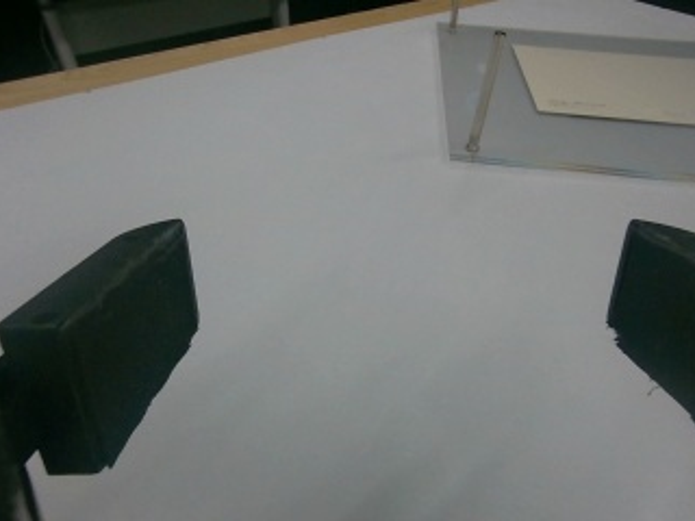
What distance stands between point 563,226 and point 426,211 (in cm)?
7.0

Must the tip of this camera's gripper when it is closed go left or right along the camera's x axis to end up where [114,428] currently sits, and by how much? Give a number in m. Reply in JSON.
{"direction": "left", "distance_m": 0.043}

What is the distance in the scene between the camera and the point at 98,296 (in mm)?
65

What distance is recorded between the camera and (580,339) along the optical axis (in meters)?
0.182

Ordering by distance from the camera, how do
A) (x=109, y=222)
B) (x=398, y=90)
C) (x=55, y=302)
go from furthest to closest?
(x=398, y=90), (x=109, y=222), (x=55, y=302)

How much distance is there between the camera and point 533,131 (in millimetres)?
309

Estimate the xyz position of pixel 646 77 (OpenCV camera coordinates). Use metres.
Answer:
(0.256, -0.157, 0.389)

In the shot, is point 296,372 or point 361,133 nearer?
point 296,372

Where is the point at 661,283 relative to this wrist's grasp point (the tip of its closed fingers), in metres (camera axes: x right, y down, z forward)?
(0.043, 0.008, -0.030)

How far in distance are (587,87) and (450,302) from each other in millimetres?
274

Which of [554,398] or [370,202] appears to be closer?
[554,398]

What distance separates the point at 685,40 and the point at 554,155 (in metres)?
0.334

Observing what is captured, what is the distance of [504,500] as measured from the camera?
0.138m

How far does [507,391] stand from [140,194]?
0.201 meters

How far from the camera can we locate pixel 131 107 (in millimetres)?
320

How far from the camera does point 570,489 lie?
140mm

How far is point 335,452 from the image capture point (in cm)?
14.9

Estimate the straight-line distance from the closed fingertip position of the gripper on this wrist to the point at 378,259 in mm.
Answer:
108

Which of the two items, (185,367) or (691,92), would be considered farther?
(691,92)

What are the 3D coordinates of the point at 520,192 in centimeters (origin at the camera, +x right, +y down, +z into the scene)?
(9.6, -3.8, 25.7)

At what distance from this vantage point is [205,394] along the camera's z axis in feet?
0.537

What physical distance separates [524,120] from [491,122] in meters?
0.025

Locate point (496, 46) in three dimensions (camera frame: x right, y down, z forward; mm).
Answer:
(136, -195, 422)

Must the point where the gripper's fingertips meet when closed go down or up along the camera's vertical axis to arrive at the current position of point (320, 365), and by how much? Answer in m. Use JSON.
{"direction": "down", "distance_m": 0.043}

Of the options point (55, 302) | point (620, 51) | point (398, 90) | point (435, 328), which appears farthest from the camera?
point (620, 51)

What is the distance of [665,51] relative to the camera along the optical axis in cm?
44.2

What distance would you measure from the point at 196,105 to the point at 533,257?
241 mm
